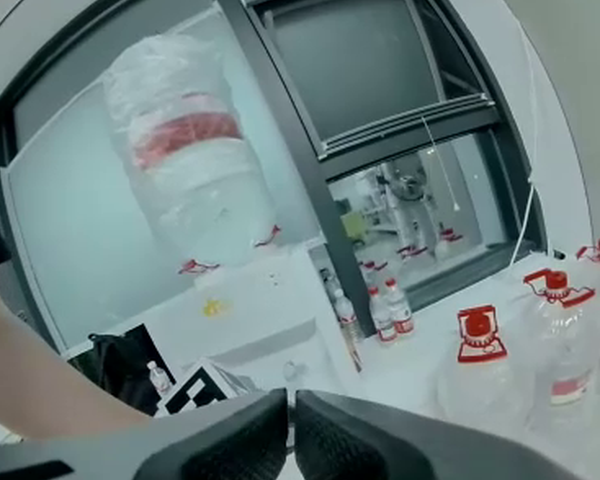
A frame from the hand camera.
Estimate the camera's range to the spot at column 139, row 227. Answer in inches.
Around 41.5 inches.
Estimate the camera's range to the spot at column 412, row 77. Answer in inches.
Around 44.1 inches.
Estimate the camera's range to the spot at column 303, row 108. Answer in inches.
Around 37.4 inches.
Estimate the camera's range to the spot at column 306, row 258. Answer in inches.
Around 14.5 inches.
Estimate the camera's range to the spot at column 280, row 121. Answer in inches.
Around 37.3 inches.
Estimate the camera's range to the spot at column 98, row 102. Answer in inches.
Around 40.1 inches.
